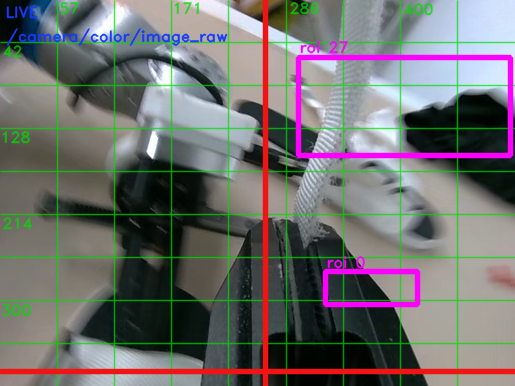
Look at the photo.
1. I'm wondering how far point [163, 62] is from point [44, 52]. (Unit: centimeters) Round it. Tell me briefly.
8cm or so.
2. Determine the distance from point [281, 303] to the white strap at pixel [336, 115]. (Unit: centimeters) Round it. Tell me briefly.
4cm
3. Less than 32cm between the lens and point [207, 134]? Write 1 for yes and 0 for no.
1
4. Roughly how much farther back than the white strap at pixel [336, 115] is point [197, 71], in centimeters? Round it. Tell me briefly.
Estimated 16cm.
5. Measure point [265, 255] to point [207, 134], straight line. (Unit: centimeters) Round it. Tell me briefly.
About 10cm apart.
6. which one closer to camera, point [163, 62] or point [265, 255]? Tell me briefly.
The nearer one is point [265, 255].
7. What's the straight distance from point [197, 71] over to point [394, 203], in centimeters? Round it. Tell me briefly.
approx 24cm
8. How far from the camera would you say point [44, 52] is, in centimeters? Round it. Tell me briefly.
23cm.
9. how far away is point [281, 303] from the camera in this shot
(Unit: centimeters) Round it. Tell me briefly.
About 6cm from the camera.
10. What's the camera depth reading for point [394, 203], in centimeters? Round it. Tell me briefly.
The camera is 36cm from point [394, 203].
